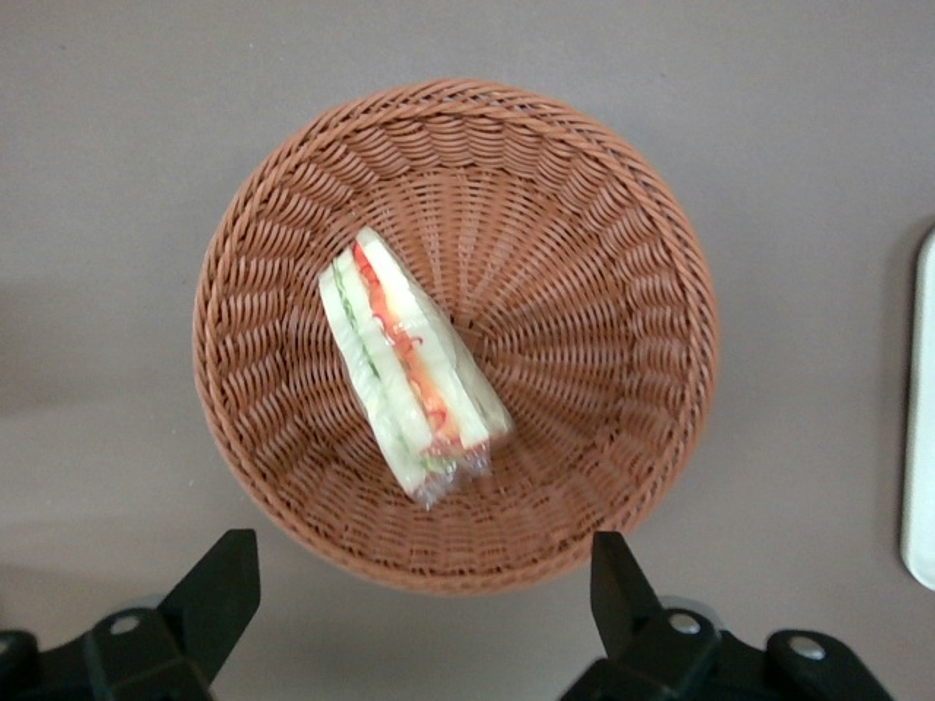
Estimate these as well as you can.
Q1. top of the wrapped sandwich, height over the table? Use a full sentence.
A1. Measured up from the table, the highest point of the wrapped sandwich is at 0.133 metres.

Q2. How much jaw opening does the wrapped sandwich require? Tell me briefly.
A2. The wrapped sandwich is approximately 0.057 metres in width.

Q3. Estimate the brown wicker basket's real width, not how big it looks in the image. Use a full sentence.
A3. From the image, the width of the brown wicker basket is estimated at 0.286 metres.

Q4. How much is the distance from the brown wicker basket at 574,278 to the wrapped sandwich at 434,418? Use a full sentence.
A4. The real-world distance between the brown wicker basket at 574,278 and the wrapped sandwich at 434,418 is approximately 0.142 metres.

